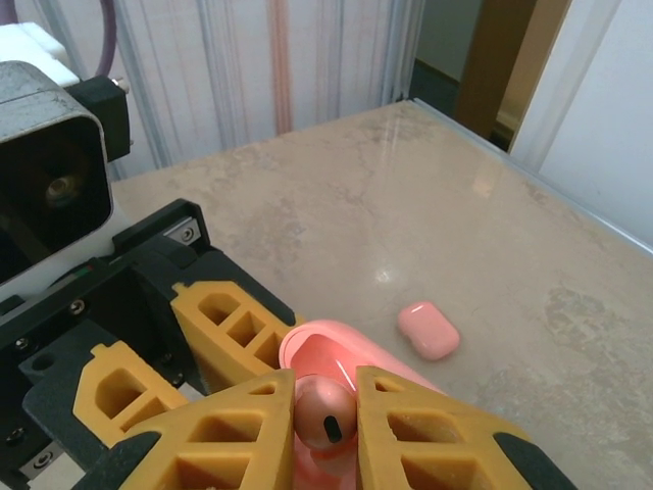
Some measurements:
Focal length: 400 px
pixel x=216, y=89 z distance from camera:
640 mm.
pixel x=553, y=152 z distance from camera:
663 mm.
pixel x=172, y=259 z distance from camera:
139 mm.
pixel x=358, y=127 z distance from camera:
701 mm.
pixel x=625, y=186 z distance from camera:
582 mm.
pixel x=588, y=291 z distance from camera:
451 mm.
